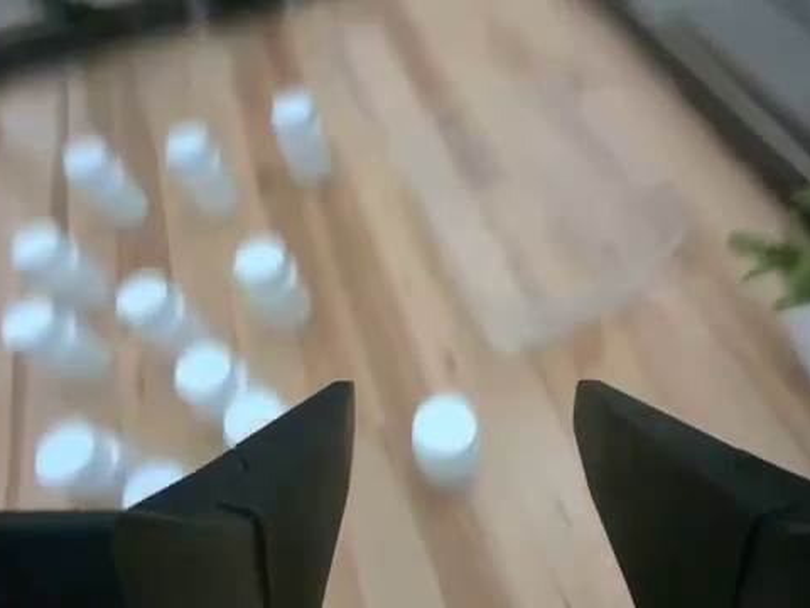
<question>if the hand moves 46 cm straight ahead, does it still fall short of the bottle @ (58, 269)
Reply YES or NO.</question>
<answer>NO</answer>
<question>how far left-right is the bottle @ (58, 269) relative to the hand
Use cm. Positive means right.</question>
<answer>-27.6</answer>
